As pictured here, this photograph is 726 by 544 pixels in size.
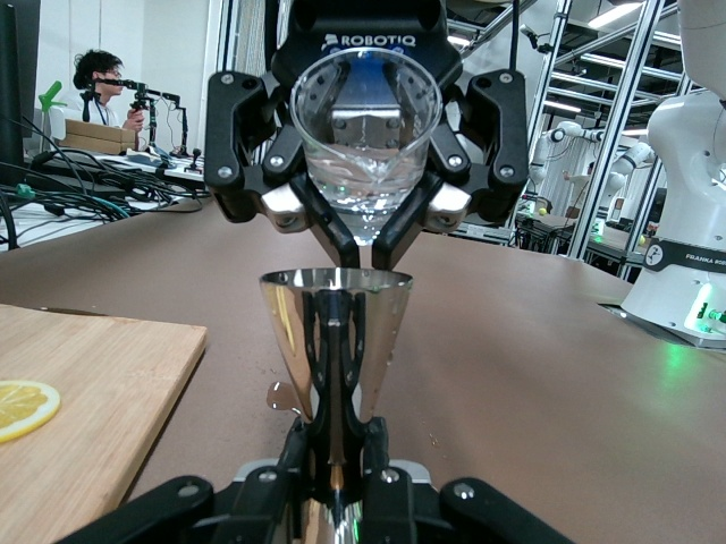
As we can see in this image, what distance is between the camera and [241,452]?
0.269 m

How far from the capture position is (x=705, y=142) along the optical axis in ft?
2.249

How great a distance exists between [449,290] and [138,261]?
1.583ft

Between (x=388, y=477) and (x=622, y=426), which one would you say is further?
(x=622, y=426)

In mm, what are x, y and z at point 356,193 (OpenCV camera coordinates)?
(-4, -36, 187)

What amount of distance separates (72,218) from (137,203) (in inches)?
10.47

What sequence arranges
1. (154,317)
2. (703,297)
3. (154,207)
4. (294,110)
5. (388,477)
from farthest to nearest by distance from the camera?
(154,207), (703,297), (154,317), (294,110), (388,477)

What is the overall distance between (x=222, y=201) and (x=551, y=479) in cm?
27.8

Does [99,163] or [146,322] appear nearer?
[146,322]

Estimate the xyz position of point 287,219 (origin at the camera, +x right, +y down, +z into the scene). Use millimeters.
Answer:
(-36, -26, 200)

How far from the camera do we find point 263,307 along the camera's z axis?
0.516m

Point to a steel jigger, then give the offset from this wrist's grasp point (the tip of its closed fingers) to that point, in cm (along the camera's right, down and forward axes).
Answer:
[336,340], offset (0.2, -4.5, -4.7)

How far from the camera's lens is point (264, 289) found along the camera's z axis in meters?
0.128

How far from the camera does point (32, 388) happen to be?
0.847 ft

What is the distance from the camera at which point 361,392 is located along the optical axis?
125mm

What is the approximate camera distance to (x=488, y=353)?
1.666ft

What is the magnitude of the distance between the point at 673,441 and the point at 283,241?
707 millimetres

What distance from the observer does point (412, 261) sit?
93.8cm
